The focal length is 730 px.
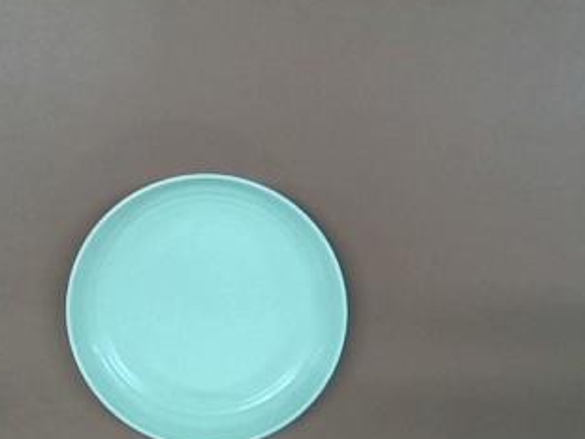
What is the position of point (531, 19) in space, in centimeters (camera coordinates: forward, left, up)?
(52.0, -16.6, 13.9)

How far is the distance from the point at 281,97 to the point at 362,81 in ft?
0.190

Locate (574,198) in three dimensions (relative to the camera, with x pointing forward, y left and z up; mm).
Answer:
(536, -201, 15)

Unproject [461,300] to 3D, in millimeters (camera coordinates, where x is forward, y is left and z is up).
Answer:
(541, -123, -59)

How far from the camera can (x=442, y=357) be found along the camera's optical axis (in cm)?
54.6

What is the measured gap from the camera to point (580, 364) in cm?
55.0

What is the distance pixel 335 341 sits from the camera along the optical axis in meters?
0.520

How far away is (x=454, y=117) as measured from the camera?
1.725ft

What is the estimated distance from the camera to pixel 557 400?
1.813 ft

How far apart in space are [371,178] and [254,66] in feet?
0.376

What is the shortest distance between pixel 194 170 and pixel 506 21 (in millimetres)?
243

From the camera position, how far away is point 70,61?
509 millimetres

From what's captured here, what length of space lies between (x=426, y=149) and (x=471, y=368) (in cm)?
16.5

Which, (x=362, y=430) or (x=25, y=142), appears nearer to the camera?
(x=25, y=142)

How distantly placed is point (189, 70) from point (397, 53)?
148 mm

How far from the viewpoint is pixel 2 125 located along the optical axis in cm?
51.3

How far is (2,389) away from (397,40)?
388mm

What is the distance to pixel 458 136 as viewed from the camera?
0.527 metres

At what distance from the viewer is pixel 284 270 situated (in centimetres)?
52.7
